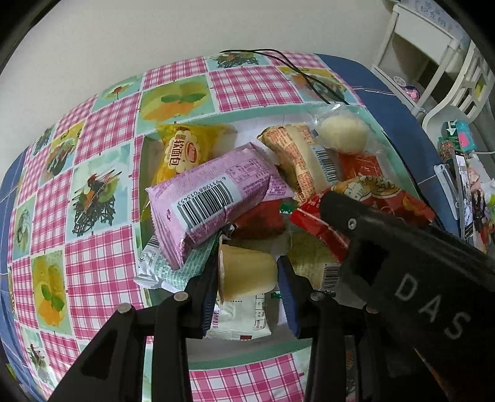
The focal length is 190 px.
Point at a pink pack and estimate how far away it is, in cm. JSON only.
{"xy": [198, 201], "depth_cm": 10.9}
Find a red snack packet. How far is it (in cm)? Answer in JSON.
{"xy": [375, 191], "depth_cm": 9.1}
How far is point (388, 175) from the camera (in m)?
0.194
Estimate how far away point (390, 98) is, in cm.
28.7
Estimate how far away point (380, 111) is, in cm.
25.7
